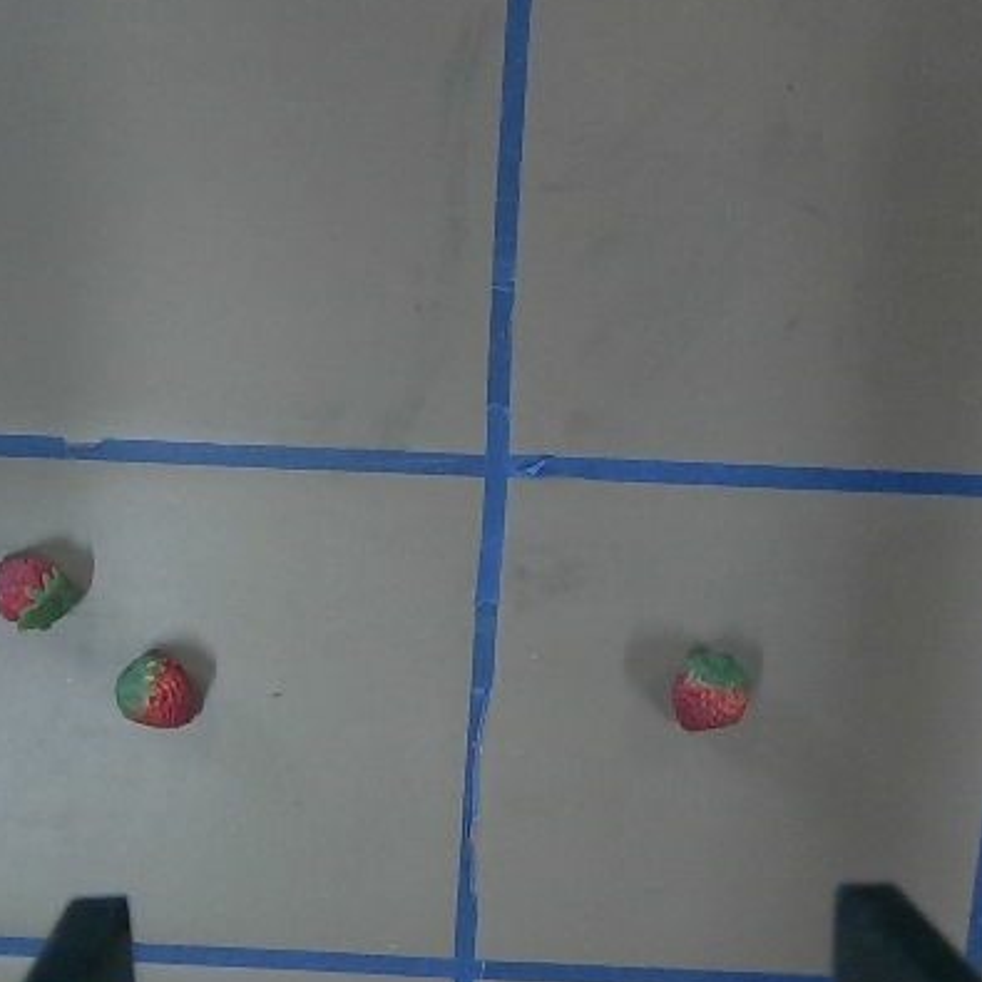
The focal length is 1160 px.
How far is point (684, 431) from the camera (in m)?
0.503
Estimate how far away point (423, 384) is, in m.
0.501
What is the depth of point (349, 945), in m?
0.540
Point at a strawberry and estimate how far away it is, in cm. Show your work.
Pixel: (714, 684)
Edges: (711, 652), (711, 729)
Apparent size = 729 - 652 = 77 px
True size: about 3.3 cm
Depth = focal length * true size / apparent size = 1160 * 3.3 / 77 = 49.7 cm
